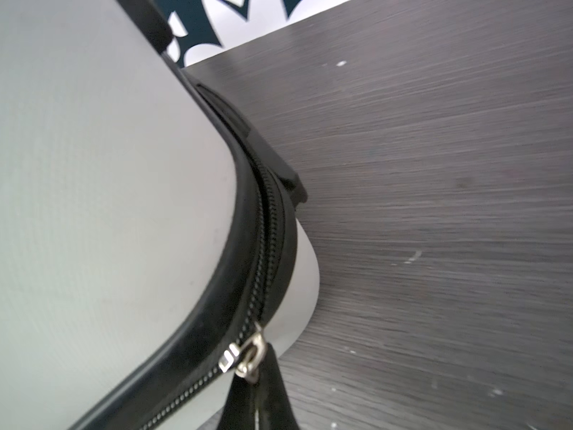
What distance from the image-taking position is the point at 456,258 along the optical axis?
0.165m

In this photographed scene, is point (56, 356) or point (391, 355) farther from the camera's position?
point (391, 355)

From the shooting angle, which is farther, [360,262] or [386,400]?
[360,262]

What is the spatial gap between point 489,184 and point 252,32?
393 millimetres

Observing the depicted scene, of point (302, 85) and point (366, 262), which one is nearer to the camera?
point (366, 262)

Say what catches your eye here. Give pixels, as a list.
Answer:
- black zipper [264,239]

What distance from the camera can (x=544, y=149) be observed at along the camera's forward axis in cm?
17.6

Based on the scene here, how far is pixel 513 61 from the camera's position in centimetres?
21.0

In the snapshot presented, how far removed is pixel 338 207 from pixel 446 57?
0.161 m

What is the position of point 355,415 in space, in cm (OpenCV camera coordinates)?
(4.0, 11.2, 14.9)

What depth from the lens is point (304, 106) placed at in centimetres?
27.3

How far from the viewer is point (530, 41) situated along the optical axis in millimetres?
212

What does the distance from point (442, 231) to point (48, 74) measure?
7.99 inches

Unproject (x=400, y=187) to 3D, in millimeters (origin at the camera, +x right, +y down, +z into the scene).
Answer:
(86, -19, 197)

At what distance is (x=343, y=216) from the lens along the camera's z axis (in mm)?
203

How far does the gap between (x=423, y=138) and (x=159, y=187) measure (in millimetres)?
212

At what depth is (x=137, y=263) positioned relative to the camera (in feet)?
0.185

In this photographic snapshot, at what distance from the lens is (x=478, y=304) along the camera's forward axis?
0.501 ft
